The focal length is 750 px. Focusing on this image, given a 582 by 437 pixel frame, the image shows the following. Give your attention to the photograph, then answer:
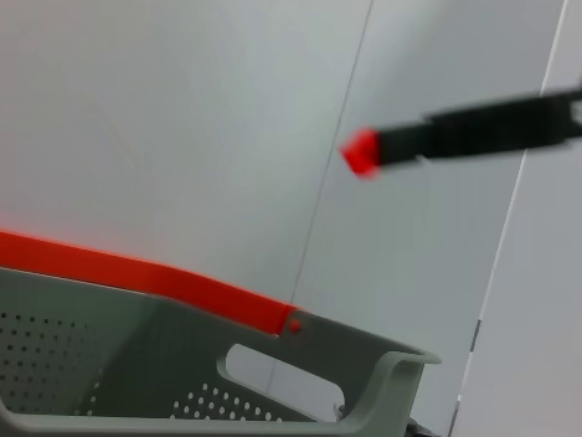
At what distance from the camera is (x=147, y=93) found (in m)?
0.54

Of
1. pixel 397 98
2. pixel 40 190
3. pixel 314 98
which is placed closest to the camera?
pixel 40 190

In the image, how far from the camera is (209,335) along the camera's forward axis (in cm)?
54.0

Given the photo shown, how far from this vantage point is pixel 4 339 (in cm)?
48.4

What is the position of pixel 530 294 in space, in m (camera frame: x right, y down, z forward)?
(0.295, 0.095, 0.957)

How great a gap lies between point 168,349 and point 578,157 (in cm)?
62.0

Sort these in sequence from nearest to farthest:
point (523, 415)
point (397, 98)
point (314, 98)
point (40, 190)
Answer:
point (40, 190) → point (314, 98) → point (397, 98) → point (523, 415)

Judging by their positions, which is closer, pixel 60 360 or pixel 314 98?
pixel 60 360

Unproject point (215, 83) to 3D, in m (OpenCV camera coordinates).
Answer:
(-0.059, -0.105, 0.589)

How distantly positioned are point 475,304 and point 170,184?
1.753 ft

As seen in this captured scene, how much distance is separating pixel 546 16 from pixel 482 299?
358mm

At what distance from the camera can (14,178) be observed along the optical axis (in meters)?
0.48

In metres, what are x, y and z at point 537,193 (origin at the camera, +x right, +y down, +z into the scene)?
(0.308, -0.032, 0.973)

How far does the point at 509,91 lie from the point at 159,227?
0.53 m

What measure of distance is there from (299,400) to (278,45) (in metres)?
0.35

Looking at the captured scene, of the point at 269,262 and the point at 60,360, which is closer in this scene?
the point at 60,360

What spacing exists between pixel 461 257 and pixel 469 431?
0.755 ft

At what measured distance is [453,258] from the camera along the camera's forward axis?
2.990 ft

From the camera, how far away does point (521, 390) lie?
945mm

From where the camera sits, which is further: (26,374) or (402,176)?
(402,176)

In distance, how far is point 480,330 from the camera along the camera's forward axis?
38.79 inches

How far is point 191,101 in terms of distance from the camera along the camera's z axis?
0.57 meters

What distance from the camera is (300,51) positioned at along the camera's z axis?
0.65 m
